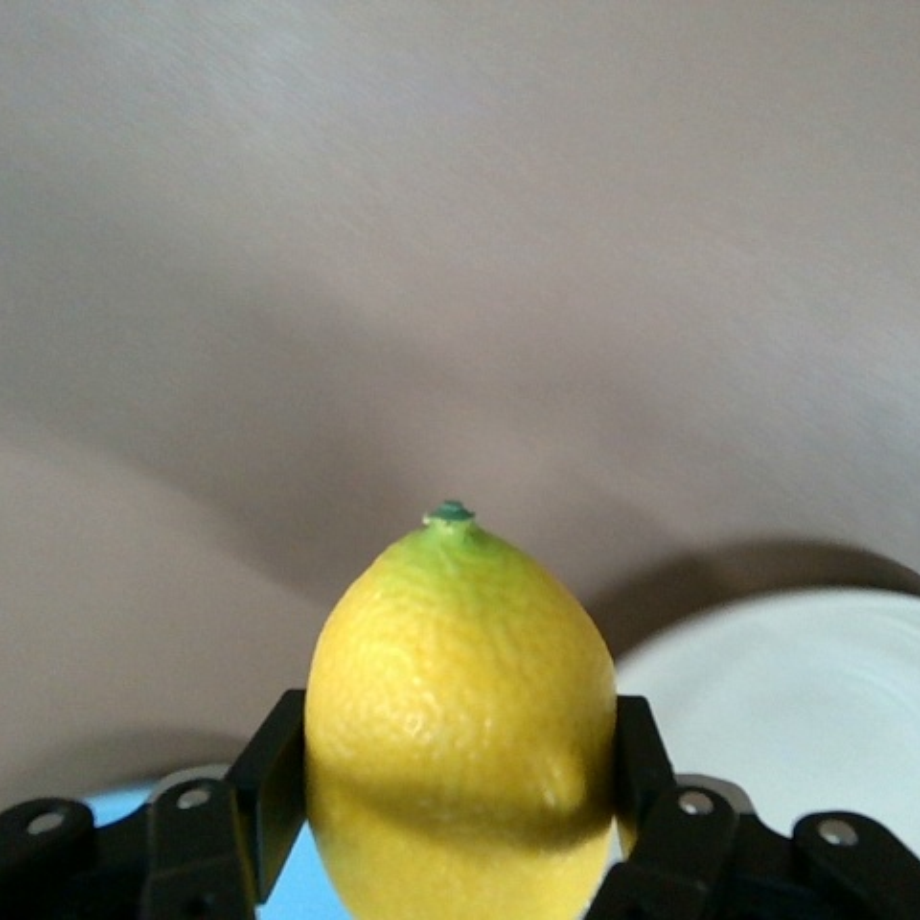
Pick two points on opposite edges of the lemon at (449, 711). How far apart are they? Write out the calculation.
Physical span ≈ 5.7 cm
Edge pixels: (303, 711), (616, 711)
Span in the image = 616 − 303 = 313 px
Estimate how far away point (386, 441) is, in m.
0.237
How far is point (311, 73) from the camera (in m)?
0.203
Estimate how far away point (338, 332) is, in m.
0.226
